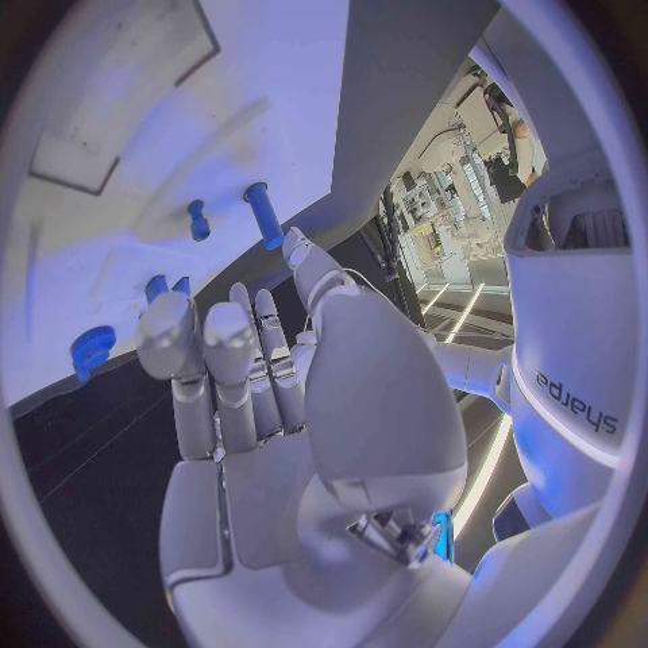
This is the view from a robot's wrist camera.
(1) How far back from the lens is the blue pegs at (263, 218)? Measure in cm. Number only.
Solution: 12.6
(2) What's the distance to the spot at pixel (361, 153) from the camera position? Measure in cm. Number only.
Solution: 17.7
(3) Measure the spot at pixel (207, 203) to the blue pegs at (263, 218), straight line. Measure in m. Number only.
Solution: 0.045
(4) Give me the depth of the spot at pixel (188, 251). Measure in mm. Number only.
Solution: 142
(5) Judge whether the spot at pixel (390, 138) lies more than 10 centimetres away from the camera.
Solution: yes
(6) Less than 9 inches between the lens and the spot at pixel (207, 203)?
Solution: yes
